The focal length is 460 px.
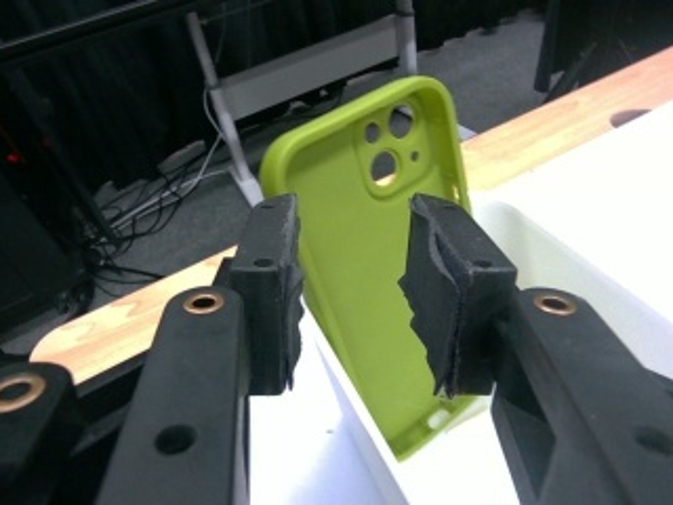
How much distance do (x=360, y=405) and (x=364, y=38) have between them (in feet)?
5.807

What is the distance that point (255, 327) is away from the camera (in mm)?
82

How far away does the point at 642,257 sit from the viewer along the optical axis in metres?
0.281

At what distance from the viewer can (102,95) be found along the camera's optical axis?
168.0cm

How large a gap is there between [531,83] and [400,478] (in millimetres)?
2086

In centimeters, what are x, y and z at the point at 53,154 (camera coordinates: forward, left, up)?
(116.4, 73.9, 25.6)

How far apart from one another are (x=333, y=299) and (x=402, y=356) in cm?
5.0

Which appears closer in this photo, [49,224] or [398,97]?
[398,97]

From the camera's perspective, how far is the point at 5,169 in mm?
1130

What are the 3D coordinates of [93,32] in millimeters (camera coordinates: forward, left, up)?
(805, 439, 397)

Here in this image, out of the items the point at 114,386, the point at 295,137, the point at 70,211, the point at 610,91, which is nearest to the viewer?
the point at 114,386

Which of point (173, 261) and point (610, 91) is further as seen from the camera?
point (173, 261)

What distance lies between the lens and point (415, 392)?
20.9cm

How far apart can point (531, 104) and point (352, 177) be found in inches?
72.65

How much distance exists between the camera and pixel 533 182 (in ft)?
1.166

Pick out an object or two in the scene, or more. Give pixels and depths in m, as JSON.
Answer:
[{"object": "case", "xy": [373, 261], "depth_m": 0.178}]

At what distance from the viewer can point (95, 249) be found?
149.0 cm

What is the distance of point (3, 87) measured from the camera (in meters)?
1.086
